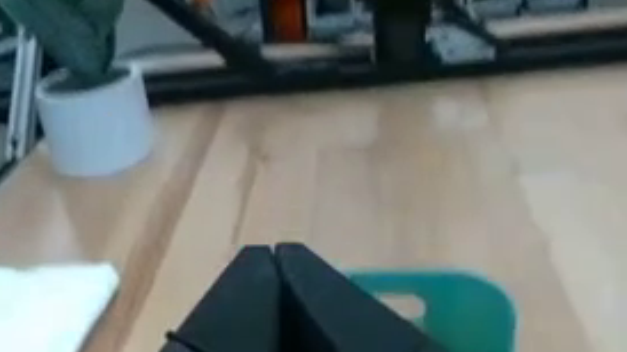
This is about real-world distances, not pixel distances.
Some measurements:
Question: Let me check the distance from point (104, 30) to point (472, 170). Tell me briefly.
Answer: That's roughly 11.7 inches.

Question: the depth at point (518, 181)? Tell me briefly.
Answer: Around 20.6 inches.

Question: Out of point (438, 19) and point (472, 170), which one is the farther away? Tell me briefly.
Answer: Point (438, 19), I'd say.

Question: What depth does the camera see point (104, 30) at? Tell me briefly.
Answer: Its depth is about 22.6 inches.

